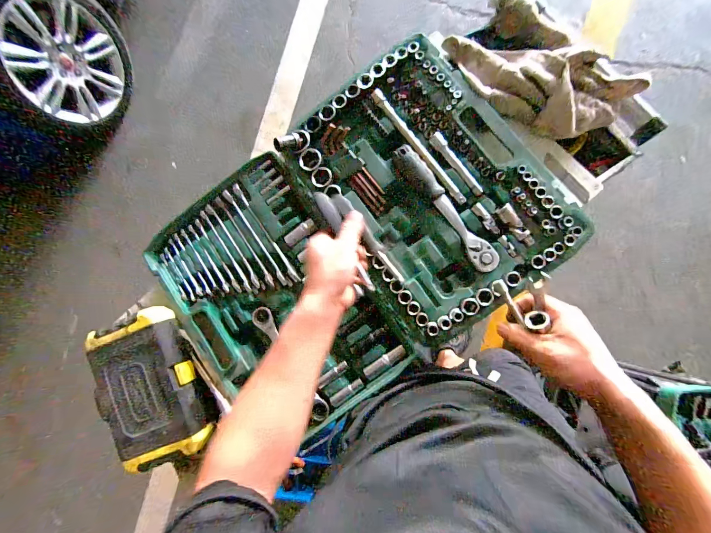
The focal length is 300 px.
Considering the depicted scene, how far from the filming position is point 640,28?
1397 mm

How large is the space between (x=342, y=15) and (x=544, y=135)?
4.737ft

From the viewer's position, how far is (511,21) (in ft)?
1.737

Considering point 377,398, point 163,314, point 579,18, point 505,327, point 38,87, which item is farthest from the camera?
point 579,18

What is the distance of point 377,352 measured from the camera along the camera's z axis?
0.508 metres

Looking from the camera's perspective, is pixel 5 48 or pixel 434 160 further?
pixel 5 48

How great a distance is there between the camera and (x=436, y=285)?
0.504 m

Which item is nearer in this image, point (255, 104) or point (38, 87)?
point (38, 87)

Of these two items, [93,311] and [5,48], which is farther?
[93,311]

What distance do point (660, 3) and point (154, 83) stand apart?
2.366m

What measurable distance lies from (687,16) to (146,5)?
237.0 centimetres

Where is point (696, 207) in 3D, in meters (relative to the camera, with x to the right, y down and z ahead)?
(1.583, -0.272, 1.408)

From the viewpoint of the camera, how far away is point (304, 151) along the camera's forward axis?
53.1cm

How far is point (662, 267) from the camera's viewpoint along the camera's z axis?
3.958 ft

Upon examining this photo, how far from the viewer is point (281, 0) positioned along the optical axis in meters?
1.488

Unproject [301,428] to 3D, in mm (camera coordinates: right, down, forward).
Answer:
(-64, 190, 356)

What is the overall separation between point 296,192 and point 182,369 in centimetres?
36.5

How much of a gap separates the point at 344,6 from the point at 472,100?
55.39 inches

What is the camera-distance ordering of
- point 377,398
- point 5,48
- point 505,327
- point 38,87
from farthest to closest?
1. point 38,87
2. point 5,48
3. point 377,398
4. point 505,327

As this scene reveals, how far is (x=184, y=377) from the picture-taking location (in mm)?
521

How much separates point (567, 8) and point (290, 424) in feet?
6.669

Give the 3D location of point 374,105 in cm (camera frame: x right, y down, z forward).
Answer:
(3.2, -28.0, 52.6)

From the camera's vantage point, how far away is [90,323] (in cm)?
138.2
